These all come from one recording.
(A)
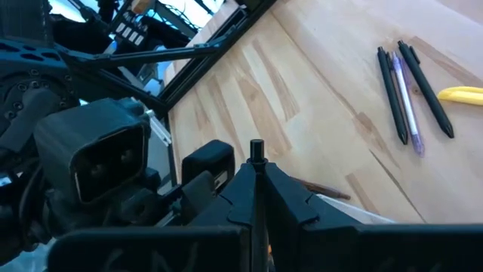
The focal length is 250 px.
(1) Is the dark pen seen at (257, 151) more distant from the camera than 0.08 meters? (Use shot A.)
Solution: yes
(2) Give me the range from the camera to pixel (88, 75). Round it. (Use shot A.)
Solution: approximately 0.54 meters
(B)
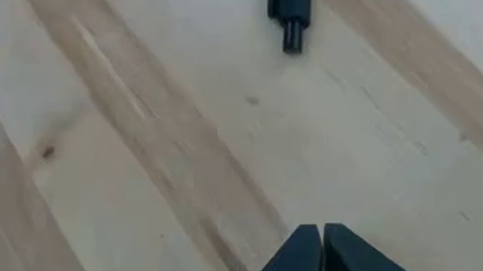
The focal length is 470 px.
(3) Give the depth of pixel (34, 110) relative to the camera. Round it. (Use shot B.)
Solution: approximately 0.17 meters
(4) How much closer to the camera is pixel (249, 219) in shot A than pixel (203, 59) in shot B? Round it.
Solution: 0.10 meters
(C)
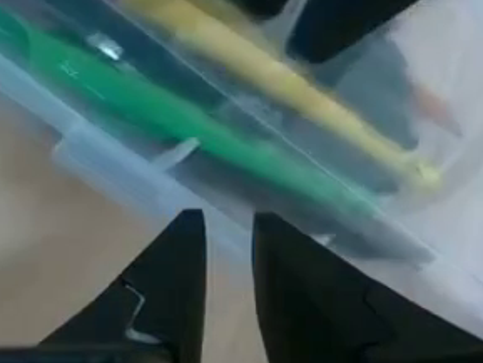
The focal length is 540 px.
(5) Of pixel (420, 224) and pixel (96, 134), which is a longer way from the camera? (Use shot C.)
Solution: pixel (420, 224)
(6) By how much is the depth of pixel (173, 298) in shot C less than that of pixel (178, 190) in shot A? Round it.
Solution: 0.11 meters
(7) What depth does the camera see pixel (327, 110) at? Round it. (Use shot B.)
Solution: approximately 0.14 meters
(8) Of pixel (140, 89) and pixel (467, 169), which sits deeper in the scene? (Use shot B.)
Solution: pixel (140, 89)
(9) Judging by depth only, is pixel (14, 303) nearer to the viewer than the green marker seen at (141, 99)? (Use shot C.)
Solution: yes
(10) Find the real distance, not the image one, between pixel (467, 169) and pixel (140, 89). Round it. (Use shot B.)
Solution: approximately 0.11 meters
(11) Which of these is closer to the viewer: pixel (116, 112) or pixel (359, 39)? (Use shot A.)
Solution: pixel (116, 112)
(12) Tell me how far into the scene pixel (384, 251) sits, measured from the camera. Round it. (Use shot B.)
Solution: approximately 0.13 meters
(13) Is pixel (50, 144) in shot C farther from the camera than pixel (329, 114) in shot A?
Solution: no
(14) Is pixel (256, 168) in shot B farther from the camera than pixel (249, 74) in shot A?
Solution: no
